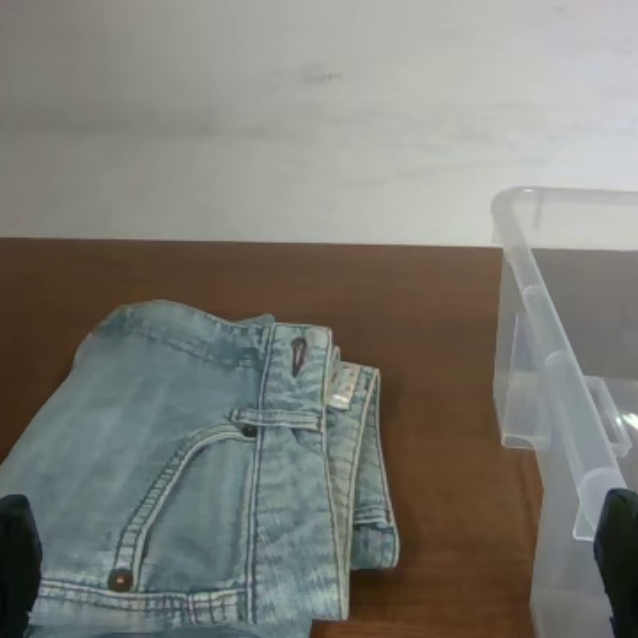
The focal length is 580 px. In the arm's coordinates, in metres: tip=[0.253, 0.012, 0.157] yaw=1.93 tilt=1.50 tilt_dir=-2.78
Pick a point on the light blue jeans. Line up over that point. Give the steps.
Light blue jeans: at (197, 475)
Spot straight below the gripper: below the image
Error right in the image: about -0.063 m
Error up in the image: about 0.148 m
Image right, in the arm's axes = (cos(yaw), sin(yaw)) = (cos(1.93), sin(1.93)) = (-0.352, 0.936)
Image up, in the arm's axes = (-sin(yaw), cos(yaw)) = (-0.936, -0.352)
Move = error right * image right + error up * image up = -0.063 * (-0.352, 0.936) + 0.148 * (-0.936, -0.352) = (-0.116, -0.111) m
Goal = tip + move = (0.253, 0.012) + (-0.116, -0.111) = (0.137, -0.099) m
Length of the move = sqrt((-0.116)^2 + (-0.111)^2) = 0.161 m
Lined up before moving (within 0.02 m)? 0.161 >= 0.02, so no
